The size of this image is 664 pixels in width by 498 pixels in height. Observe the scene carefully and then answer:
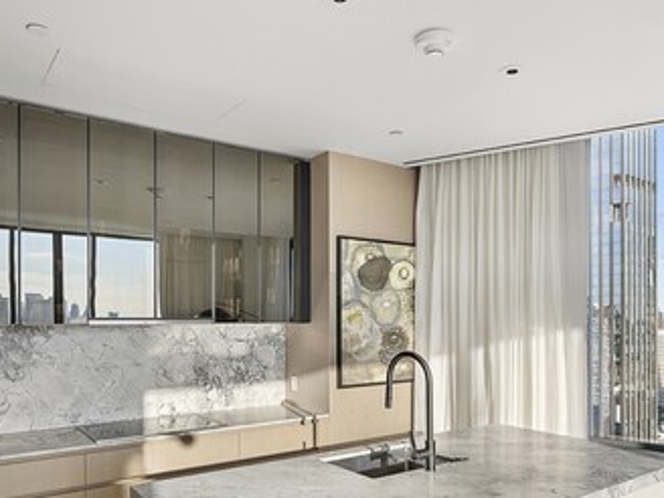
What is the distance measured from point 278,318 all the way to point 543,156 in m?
2.15

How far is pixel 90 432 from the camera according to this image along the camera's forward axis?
134 inches

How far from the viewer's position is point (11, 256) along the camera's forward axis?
3.09 metres

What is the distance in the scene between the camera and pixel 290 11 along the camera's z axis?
236 centimetres

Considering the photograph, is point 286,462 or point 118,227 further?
point 118,227

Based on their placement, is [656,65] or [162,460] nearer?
[656,65]

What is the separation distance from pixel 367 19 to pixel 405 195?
238 cm

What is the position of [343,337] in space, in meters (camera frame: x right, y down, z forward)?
(0.09, 0.64, 4.14)

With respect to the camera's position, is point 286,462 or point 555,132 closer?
point 286,462

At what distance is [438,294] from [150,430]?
2274 millimetres

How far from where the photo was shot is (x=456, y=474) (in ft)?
6.64

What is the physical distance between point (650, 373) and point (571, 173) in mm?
1435

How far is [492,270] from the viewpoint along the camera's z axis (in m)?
4.24

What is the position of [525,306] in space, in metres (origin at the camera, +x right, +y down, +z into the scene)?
(1.36, 0.42, 4.08)

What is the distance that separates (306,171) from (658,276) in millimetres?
2518

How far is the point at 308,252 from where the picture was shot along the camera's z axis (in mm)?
4338

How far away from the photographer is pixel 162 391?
3.89 m

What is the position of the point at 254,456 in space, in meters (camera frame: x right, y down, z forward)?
(-0.48, 1.30, 3.60)

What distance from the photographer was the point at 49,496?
2927 mm

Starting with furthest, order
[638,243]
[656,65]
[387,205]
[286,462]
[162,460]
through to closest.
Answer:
[387,205] → [638,243] → [162,460] → [656,65] → [286,462]

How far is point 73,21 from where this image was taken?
247 centimetres

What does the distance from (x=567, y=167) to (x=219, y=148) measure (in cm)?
232

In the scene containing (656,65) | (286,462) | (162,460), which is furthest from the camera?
(162,460)
